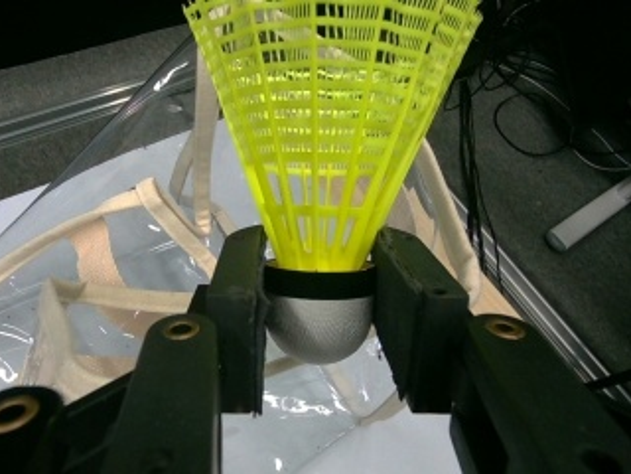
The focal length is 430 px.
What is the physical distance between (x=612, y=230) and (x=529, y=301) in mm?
439

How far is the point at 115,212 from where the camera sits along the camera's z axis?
0.758ft

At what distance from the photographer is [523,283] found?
1224 mm

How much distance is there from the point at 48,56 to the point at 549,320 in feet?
5.24

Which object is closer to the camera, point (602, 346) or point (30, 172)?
point (30, 172)

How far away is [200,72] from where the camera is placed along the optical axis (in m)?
0.20

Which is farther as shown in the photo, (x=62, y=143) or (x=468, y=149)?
(x=468, y=149)

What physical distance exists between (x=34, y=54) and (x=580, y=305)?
1.70 metres

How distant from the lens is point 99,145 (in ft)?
0.74

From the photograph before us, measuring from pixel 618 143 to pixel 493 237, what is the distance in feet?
2.37

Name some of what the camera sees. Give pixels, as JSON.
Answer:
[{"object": "yellow shuttlecock", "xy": [330, 127]}]

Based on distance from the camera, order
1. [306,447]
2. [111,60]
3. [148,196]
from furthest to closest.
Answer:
[111,60] > [306,447] > [148,196]

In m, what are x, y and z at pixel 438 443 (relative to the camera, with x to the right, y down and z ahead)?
(0.089, 0.150, 0.318)

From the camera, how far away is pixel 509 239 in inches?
50.60

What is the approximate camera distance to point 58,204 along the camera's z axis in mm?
233

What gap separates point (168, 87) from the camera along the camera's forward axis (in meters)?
0.21

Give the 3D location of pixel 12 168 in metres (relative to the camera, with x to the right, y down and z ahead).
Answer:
(-0.793, -0.178, 1.059)

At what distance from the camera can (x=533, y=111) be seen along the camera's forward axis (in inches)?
62.20
